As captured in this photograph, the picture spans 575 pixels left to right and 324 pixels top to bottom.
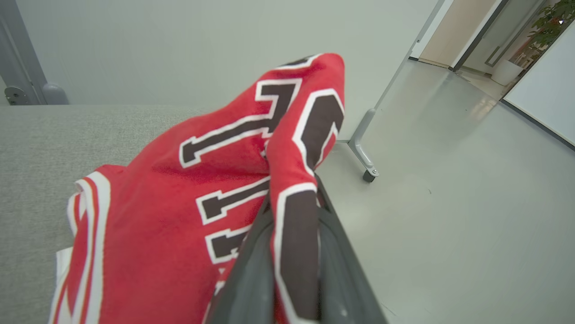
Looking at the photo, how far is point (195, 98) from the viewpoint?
607 mm

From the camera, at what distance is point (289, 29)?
0.557 m

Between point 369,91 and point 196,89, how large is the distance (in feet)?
1.912

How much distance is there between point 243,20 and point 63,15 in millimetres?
353

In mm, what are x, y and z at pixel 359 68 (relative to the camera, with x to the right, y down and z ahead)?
(234, -296, 710)

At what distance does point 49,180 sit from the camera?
0.196m

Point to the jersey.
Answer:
(179,203)

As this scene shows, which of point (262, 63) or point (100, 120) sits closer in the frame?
point (100, 120)

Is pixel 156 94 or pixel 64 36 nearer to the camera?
pixel 64 36

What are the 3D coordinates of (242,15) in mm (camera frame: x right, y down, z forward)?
(-102, -333, 502)

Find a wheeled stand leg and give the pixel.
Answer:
[362, 155]

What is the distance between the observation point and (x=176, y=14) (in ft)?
1.516

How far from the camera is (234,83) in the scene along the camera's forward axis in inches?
24.07

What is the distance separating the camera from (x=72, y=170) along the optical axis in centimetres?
21.0

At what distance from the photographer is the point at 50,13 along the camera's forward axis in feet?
1.282

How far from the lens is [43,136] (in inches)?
9.04

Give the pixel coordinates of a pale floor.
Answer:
(449, 203)

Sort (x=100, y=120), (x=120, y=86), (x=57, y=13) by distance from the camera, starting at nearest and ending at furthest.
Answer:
(x=100, y=120), (x=57, y=13), (x=120, y=86)

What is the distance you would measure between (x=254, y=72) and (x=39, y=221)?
53.7 centimetres

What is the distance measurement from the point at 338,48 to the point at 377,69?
0.184 metres
